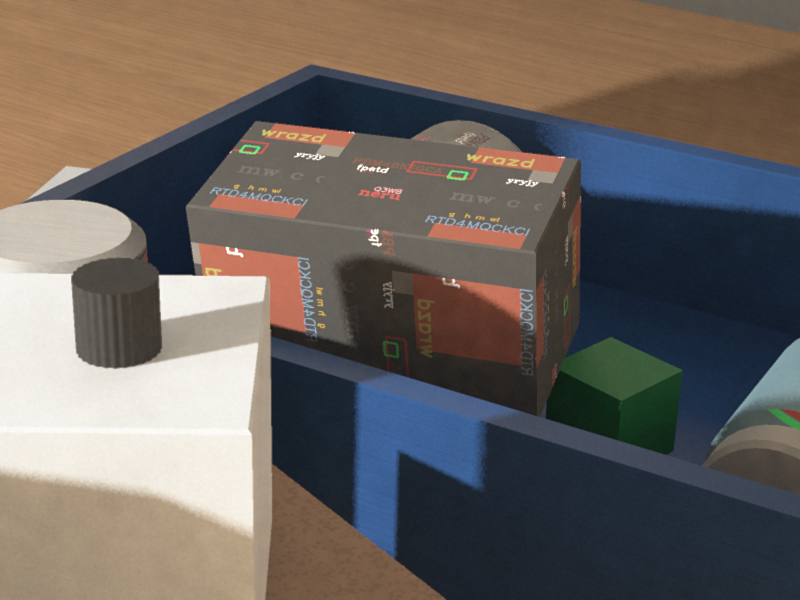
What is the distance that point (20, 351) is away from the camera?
0.370 meters

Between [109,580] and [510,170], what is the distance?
27.2 cm

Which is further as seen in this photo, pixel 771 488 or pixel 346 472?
pixel 346 472

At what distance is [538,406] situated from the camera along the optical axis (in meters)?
0.580

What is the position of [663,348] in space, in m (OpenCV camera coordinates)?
(0.112, 0.021, 0.704)

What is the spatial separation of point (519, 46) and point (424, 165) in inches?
20.34

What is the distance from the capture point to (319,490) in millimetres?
549

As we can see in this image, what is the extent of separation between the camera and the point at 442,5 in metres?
1.171

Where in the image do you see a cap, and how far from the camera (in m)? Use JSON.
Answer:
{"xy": [117, 312], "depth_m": 0.358}

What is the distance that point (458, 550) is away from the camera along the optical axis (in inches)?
20.79

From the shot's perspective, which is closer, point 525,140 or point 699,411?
point 699,411

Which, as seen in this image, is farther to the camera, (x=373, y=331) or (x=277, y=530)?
(x=373, y=331)

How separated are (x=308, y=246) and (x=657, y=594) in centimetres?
16.9

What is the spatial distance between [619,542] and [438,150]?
0.172 meters

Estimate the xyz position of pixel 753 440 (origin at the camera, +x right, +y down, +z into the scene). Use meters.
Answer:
(0.113, 0.045, 0.529)

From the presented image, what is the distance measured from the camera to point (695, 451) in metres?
0.630

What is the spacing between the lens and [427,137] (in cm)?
71.8

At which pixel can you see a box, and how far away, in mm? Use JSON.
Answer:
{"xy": [404, 253], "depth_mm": 559}

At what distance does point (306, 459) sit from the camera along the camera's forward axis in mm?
547
